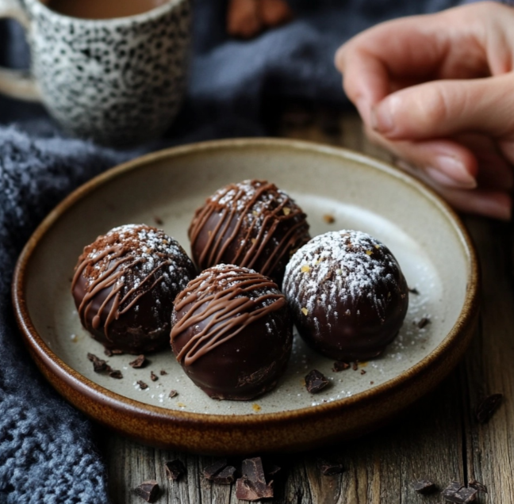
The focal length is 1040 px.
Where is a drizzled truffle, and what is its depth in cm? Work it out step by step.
Location: (232, 333)
Edges: (219, 265), (244, 398)
Apparent size = √((244 - 219)² + (398 - 265)²) = 135 px
Real size ≈ 4.3 cm
Depth = focal length × real size / apparent size = 1040 × 4.3 / 135 = 33.1 cm
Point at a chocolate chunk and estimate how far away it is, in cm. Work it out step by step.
Location: (253, 482)
Edges: (251, 459), (255, 500)
Apparent size = √((255 - 251)² + (500 - 459)²) = 41 px
Real size ≈ 1.3 cm
Depth = focal length × real size / apparent size = 1040 × 1.3 / 41 = 33.0 cm
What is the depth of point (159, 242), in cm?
35.9
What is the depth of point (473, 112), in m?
0.386
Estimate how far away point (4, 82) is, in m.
0.473
